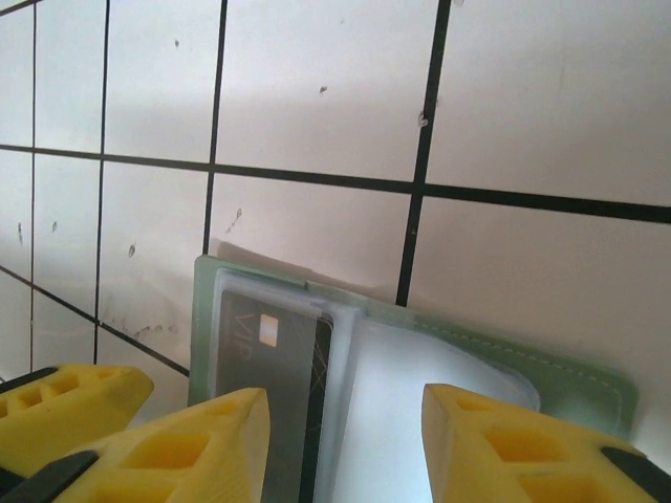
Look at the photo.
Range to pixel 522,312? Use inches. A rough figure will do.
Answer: 4 in
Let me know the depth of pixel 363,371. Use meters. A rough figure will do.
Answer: 0.14 m
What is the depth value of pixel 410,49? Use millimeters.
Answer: 128 mm
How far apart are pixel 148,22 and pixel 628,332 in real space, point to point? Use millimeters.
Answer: 239 mm
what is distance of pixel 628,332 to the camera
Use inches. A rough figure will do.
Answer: 4 in
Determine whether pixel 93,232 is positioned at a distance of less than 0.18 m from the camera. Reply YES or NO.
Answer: NO
